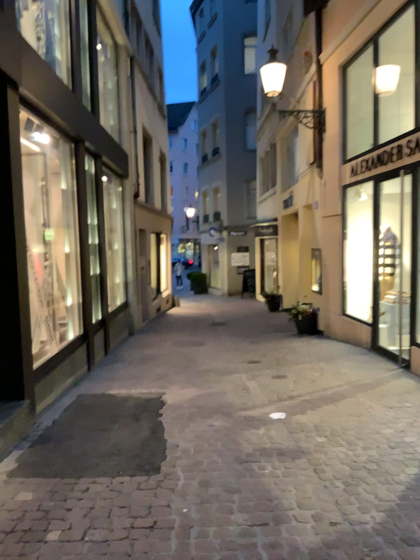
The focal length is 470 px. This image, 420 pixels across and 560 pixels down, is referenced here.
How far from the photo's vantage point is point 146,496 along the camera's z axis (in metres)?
2.79

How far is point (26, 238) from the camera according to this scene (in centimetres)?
396

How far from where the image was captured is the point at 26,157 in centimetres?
406

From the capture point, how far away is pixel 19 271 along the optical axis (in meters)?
3.87

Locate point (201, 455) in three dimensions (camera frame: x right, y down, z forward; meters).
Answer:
(-0.06, 1.30, 3.37)

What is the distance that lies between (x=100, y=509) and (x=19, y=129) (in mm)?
2941

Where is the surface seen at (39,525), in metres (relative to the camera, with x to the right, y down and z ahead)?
(-0.89, 1.32, 2.47)

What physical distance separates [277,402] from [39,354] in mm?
2342

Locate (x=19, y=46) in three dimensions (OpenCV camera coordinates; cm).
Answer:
(-147, -177, 365)

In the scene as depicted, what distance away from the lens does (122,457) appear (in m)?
3.38

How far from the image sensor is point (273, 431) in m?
3.85

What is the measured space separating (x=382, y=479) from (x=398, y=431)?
944 millimetres

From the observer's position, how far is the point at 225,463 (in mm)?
3221

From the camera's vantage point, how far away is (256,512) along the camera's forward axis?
2605 mm

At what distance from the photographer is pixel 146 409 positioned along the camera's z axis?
14.5ft

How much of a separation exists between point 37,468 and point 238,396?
2.19 m
